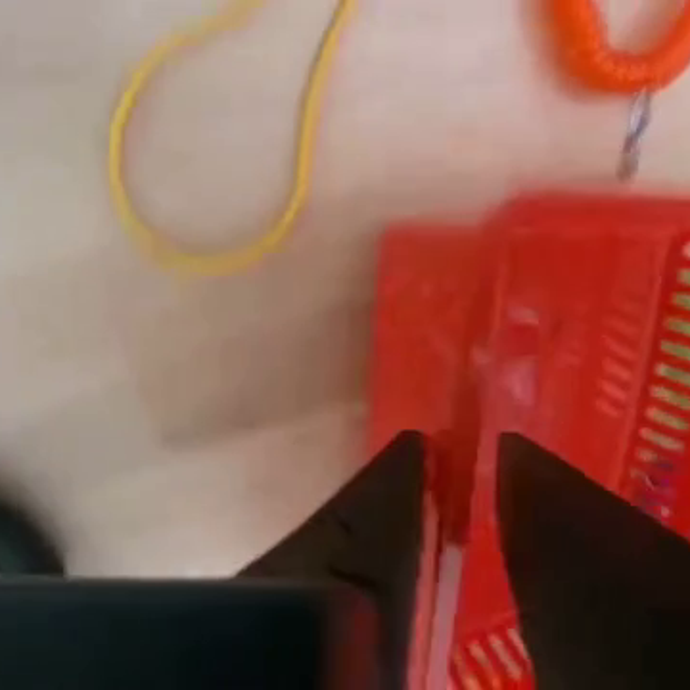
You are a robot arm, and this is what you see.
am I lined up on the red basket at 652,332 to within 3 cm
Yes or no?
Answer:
No.
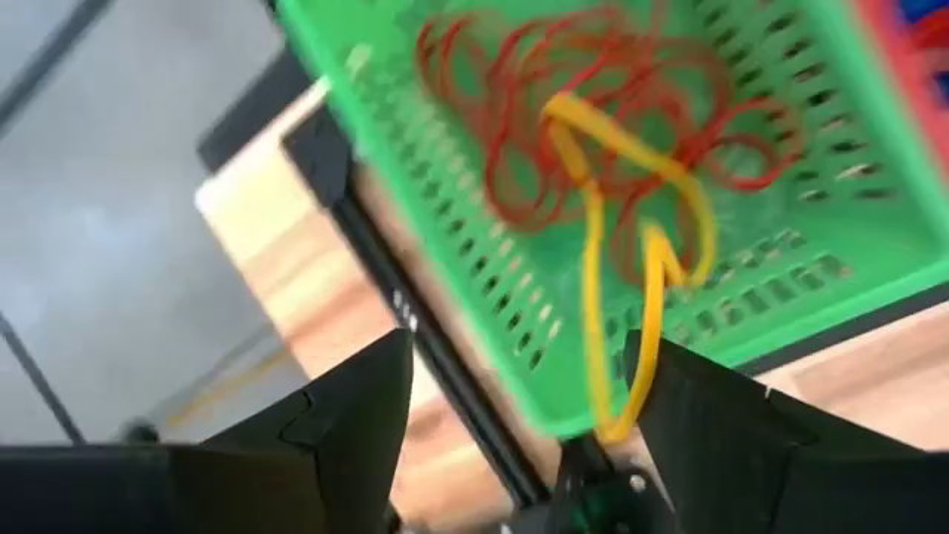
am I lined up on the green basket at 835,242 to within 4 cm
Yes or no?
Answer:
No.
